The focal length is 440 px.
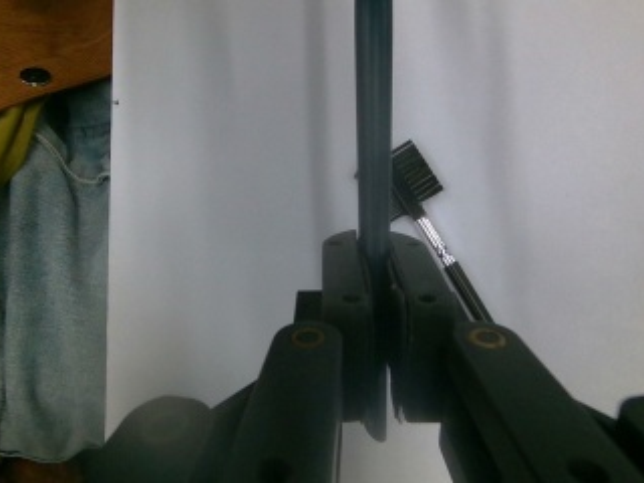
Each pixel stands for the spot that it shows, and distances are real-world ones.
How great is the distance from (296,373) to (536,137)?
14.1cm

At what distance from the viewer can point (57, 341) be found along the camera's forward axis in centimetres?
24.0

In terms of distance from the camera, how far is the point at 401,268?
8.9 centimetres

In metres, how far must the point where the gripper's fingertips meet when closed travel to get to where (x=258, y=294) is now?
0.069

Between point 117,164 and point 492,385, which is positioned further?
point 117,164

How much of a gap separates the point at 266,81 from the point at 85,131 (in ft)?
0.535

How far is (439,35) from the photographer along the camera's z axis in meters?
0.169

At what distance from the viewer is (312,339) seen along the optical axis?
2.83 inches

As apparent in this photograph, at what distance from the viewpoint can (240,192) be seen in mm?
174

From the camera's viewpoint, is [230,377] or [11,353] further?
[11,353]

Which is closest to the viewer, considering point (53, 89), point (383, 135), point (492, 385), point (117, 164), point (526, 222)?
point (492, 385)

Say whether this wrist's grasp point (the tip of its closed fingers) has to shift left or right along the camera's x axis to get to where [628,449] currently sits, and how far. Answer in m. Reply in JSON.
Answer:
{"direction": "right", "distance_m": 0.028}

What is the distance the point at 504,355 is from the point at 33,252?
248 mm

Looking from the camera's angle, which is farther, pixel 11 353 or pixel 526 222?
pixel 11 353

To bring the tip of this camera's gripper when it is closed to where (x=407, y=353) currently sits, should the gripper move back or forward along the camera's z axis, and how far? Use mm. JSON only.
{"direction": "back", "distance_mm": 35}

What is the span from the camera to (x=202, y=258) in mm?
174

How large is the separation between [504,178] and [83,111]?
250 mm

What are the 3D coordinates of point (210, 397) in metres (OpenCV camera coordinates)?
(-0.043, 0.060, 0.169)

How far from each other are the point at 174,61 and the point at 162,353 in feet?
0.391

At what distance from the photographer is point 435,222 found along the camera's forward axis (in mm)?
163

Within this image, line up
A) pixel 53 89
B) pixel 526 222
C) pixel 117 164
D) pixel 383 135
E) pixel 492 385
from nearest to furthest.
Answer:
pixel 492 385, pixel 383 135, pixel 526 222, pixel 117 164, pixel 53 89

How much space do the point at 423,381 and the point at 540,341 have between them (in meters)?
0.098

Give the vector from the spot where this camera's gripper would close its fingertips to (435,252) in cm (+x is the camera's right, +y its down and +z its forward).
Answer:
(3.1, -0.4, 4.8)

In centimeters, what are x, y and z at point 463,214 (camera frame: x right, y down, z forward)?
(5.3, -1.0, 16.2)

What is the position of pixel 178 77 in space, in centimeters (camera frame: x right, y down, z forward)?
(-5.9, -6.8, 18.1)

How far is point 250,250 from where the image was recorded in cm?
17.1

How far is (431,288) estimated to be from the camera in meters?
0.081
